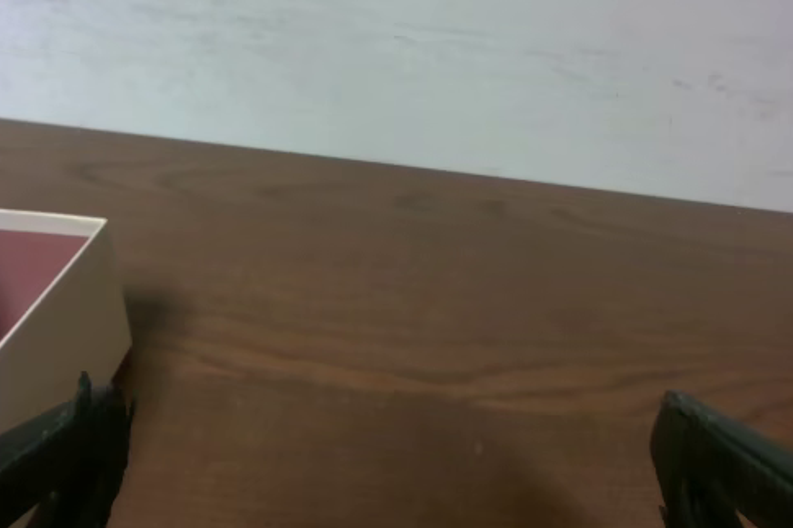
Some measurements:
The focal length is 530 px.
Looking down the gripper's axis, the fingertips are behind the box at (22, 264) by 19.3 centimeters.
To grasp the box, the jaws have to slide left.
